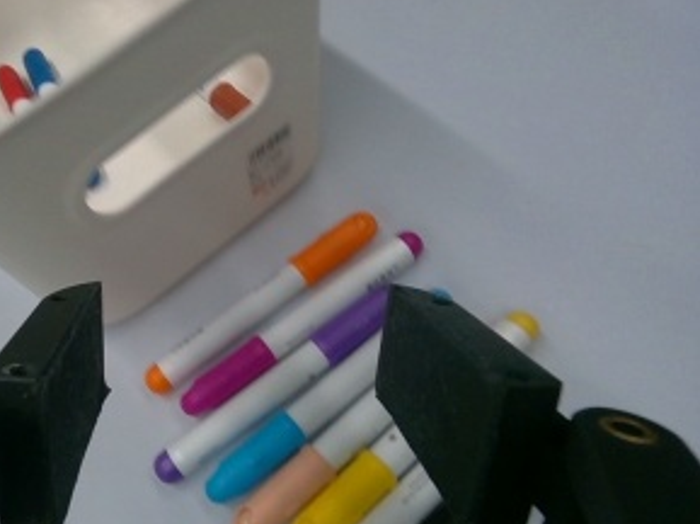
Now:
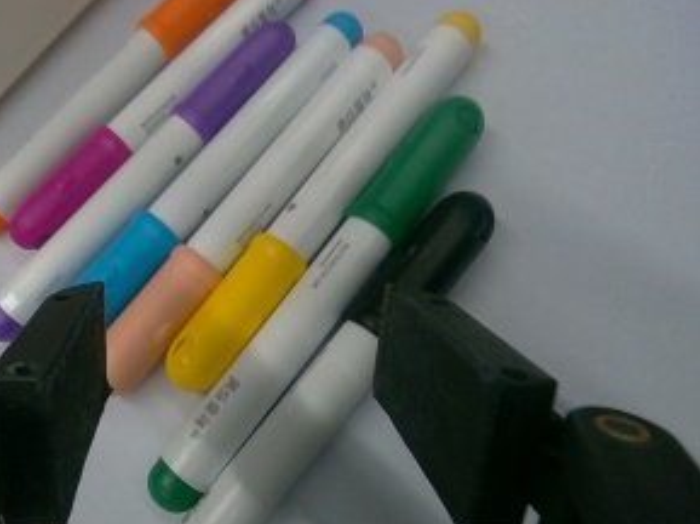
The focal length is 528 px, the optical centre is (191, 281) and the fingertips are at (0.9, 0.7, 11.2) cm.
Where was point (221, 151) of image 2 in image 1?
[343, 378]
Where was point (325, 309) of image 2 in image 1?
[409, 520]
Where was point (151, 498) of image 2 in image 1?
out of view
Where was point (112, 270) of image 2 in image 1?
[255, 450]
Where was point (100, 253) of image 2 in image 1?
[247, 433]
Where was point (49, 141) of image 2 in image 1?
[216, 337]
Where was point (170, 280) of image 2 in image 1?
[298, 469]
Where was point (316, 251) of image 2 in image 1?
[404, 470]
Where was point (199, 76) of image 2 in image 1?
[331, 314]
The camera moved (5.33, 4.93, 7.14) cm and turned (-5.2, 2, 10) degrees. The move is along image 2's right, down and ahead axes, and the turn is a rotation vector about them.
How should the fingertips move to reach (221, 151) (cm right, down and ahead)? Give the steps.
In image 1: (343, 378)
Lens distortion: small
Corrected for the turn = (343, 378) rotated by (5.2, -2, -10) degrees = (332, 303)
Disparity in y = 303 - 151 = 152 px
Pixels from centre = 303 - 281 = 22 px
Depth = (focal length * move down - pixels from centre * move ahead) / disparity = (528 * 4.93 - 22 * 7.14) / 152 = (2603.04 - 157.08) / 152 = 2445.96 / 152 = 16.1 cm
Right of the camera = (x - centre x) * depth / focal length = (221 - 191) * 16.1 / 528 = 0.9 cm
Down from the camera = (y - centre y) * depth / focal length = (151 - 281) * 16.1 / 528 = -4.0 cm
Offset = (right, down, depth) - fingertips = (0.9, -4.0, 16.1) - (0.9, 0.7, 11.2) = (0.0, -4.7, 4.9) cm
Would closing now pinch that exact spot? no
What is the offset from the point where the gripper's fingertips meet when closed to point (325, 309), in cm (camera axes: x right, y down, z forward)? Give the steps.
In image 1: (409, 520)
Lens distortion: small
Corrected for the turn = (409, 520) rotated by (5.2, -2, -10) degrees = (413, 424)
Disparity in y = 424 - 309 = 115 px
Pixels from centre = 424 - 281 = 143 px
Depth = (focal length * move down - pixels from centre * move ahead) / disparity = (528 * 4.93 - 143 * 7.14) / 115 = (2603.04 - 1021.02) / 115 = 1582.02 / 115 = 13.8 cm
Right of the camera = (x - centre x) * depth / focal length = (325 - 191) * 13.8 / 528 = 3.5 cm
Down from the camera = (y - centre y) * depth / focal length = (309 - 281) * 13.8 / 528 = 0.7 cm
Offset = (right, down, depth) - fingertips = (3.5, 0.7, 13.8) - (0.9, 0.7, 11.2) = (2.6, 0.0, 2.6) cm
Would closing now pinch that exact spot? no
